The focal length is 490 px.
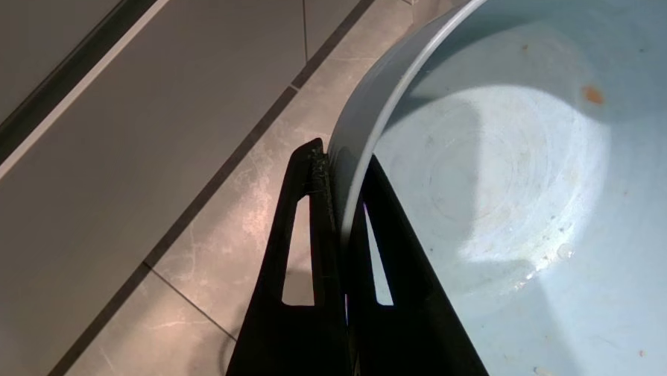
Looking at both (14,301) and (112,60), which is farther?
(14,301)

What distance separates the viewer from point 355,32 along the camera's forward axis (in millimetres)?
815

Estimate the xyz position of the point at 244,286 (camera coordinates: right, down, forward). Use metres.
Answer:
(-0.130, 0.142, 0.695)

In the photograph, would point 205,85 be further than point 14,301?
Yes

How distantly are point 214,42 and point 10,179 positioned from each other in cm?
21.1

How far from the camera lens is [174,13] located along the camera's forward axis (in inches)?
14.23

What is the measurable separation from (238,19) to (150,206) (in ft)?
0.734

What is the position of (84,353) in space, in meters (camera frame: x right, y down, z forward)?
(-0.354, 0.234, 0.660)

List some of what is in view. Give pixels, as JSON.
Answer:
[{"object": "emptied pale-blue dish", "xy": [559, 189]}]

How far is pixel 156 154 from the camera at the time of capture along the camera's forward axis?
466 mm

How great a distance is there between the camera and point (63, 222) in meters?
0.392

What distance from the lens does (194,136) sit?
1.699 feet

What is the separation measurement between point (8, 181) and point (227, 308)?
0.423 m

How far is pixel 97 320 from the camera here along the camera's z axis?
0.667m

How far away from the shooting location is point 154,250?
703 millimetres

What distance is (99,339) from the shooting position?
0.664 m

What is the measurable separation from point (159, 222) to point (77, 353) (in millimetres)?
263

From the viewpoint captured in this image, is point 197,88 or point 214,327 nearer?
point 197,88
